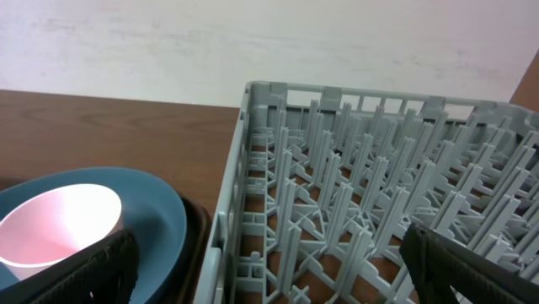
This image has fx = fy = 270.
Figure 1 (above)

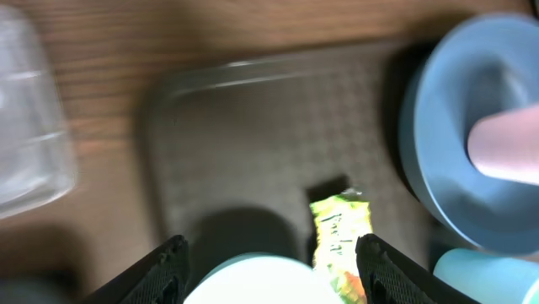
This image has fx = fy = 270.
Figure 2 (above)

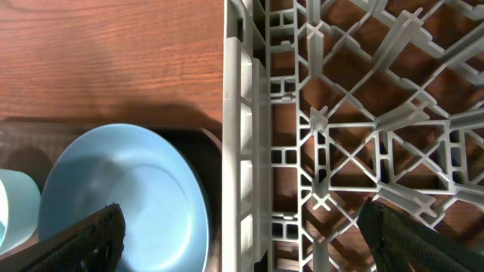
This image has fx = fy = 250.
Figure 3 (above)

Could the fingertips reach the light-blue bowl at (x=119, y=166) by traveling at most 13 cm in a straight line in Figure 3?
no
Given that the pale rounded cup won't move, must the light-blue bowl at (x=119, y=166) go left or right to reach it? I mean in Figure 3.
left
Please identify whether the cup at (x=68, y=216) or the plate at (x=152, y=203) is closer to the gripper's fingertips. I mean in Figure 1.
the cup
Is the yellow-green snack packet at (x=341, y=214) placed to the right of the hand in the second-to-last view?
yes
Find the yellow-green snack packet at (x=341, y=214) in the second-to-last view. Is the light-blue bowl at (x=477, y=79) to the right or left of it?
right
